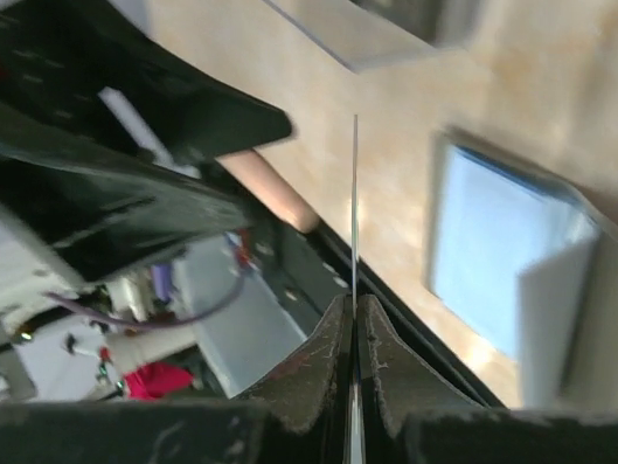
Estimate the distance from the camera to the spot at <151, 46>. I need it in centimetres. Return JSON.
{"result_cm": 24.5}
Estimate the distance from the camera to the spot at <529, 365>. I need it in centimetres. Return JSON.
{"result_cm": 17.8}
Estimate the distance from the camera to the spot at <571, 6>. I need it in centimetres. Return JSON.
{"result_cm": 17.5}
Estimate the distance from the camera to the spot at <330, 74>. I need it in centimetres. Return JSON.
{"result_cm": 33.5}
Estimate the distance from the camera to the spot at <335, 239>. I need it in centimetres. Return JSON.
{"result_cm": 41.6}
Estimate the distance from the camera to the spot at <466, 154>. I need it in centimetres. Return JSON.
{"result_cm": 23.3}
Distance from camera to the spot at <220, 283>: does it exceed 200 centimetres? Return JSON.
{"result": false}
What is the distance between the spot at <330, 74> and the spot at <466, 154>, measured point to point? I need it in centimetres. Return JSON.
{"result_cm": 13.6}
